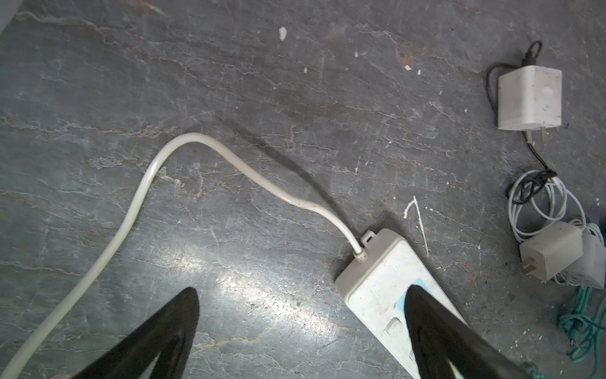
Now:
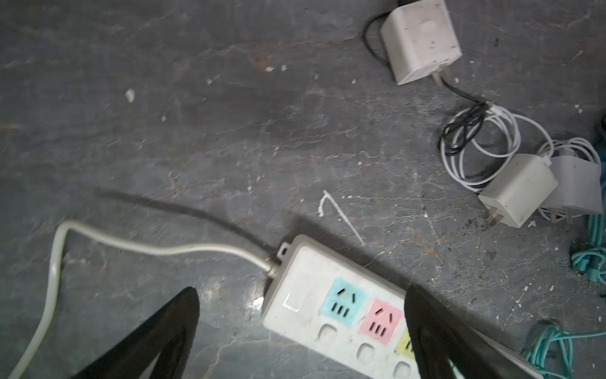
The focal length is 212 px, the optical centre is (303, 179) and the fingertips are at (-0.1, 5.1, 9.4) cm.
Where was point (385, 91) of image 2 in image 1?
[484, 130]
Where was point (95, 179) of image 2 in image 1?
[220, 102]
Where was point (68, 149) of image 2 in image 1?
[203, 58]
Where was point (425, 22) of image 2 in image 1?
[546, 87]
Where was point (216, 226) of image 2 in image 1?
[317, 194]
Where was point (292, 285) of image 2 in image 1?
[384, 272]
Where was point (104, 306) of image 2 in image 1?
[183, 236]
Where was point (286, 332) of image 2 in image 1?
[363, 314]
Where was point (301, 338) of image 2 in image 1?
[373, 324]
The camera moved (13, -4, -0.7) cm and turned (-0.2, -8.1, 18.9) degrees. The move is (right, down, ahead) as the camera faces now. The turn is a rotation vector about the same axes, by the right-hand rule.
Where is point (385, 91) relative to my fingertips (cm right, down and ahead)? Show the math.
Match in image 1: (484, 130)
Lens distortion: small
With the camera's turn undone = (484, 130) rotated by (0.2, 8.1, -18.9) degrees = (512, 53)
Parallax in x = 512 - 385 = 127 px
Pixels from centre = 512 - 303 = 209 px
Depth = (focal length · move right - pixels from centre · move ahead) / parallax = (212 · 13 - 209 · (-0.7)) / 127 = (2756 - (-146.3)) / 127 = 2902.3 / 127 = 22.9 cm
Right of the camera ≈ 8.9 cm
Down from the camera ≈ -8.8 cm
From the fingertips = (right, down, depth) - fingertips = (8.9, -8.8, 22.9) - (-0.1, 5.1, 9.4) = (9.0, -13.9, 13.5) cm
Between the fingers? no
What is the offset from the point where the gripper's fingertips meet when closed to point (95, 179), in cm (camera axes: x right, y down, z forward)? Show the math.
Match in image 1: (220, 102)
Lens distortion: small
With the camera's turn undone = (220, 102) rotated by (0.2, 8.1, -18.9) degrees = (233, 130)
Parallax in x = 233 - 95 = 138 px
Pixels from centre = 233 - 303 = -70 px
Depth = (focal length · move right - pixels from centre · move ahead) / parallax = (212 · 13 - (-70) · (-0.7)) / 138 = (2756 - 49) / 138 = 2707 / 138 = 19.6 cm
Right of the camera = (x - centre x) · depth / focal length = (95 - 303) · 19.6 / 212 = -19.2 cm
Down from the camera = (y - centre y) · depth / focal length = (179 - 179) · 19.6 / 212 = 0.0 cm
From the fingertips = (right, down, depth) - fingertips = (-19.2, 0.0, 19.6) - (-0.1, 5.1, 9.4) = (-19.1, -5.1, 10.2) cm
Between the fingers? no
